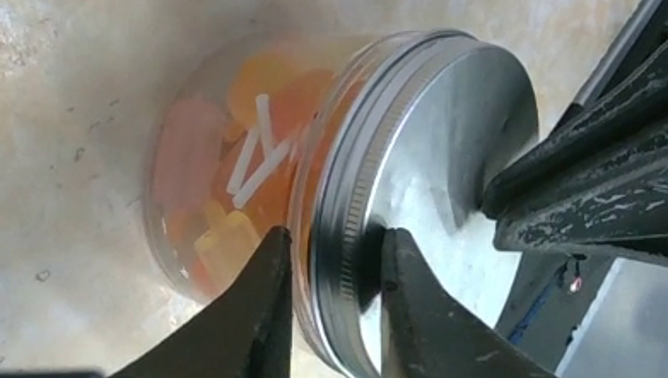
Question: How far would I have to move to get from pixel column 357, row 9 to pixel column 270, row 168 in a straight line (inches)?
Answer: 3.7 inches

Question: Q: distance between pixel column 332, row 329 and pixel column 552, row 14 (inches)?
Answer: 9.1 inches

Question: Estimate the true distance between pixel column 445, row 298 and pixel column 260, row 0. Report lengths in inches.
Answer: 4.7 inches

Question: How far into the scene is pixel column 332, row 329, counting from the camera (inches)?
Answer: 6.0 inches

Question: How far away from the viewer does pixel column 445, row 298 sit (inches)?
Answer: 4.4 inches

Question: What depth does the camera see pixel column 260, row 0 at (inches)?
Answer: 7.9 inches

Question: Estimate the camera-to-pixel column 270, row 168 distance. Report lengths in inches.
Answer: 6.1 inches

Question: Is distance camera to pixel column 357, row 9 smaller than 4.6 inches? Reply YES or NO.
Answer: NO

